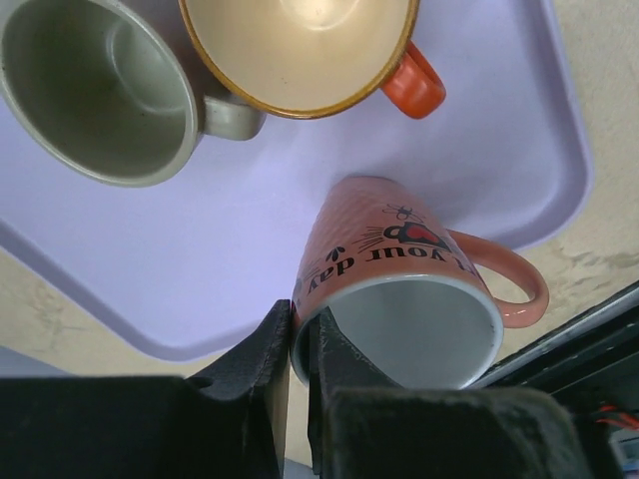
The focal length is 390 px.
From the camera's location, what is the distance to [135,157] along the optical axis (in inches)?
6.02

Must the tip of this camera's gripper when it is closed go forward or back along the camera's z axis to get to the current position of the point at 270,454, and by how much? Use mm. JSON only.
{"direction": "back", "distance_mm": 78}

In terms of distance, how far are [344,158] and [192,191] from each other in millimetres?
85

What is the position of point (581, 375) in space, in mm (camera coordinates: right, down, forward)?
(174, 90, 260)

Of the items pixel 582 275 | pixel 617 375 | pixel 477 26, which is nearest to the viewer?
pixel 477 26

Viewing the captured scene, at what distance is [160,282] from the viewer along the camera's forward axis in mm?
257

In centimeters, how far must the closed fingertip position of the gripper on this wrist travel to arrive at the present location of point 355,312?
2.3

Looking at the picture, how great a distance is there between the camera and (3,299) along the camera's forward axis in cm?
29.6

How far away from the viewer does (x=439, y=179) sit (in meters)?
0.186

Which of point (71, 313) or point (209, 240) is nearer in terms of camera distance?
point (209, 240)

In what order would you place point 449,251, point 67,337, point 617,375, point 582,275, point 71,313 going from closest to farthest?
point 449,251, point 582,275, point 617,375, point 71,313, point 67,337

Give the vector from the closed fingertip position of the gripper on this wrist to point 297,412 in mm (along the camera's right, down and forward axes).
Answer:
(-1, 30, -24)

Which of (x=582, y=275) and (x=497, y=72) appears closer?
(x=497, y=72)

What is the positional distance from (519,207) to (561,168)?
0.025 meters

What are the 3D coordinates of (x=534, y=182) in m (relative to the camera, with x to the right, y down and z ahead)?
(0.099, -0.029, 0.181)

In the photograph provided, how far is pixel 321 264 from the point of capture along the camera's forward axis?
0.407 ft

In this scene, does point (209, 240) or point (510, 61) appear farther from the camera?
point (209, 240)

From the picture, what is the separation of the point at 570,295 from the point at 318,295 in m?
0.185

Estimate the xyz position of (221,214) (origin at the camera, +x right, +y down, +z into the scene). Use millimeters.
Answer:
(-57, -16, 216)

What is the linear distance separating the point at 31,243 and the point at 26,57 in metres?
0.162

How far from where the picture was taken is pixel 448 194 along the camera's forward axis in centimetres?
19.1

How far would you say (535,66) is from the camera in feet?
0.495

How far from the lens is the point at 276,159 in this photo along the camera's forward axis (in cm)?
19.1

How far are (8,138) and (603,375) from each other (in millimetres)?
383

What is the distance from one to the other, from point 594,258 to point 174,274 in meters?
0.247

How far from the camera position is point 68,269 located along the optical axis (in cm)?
26.0

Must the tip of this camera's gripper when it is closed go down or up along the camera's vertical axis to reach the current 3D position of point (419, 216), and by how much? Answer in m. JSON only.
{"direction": "up", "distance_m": 0.034}
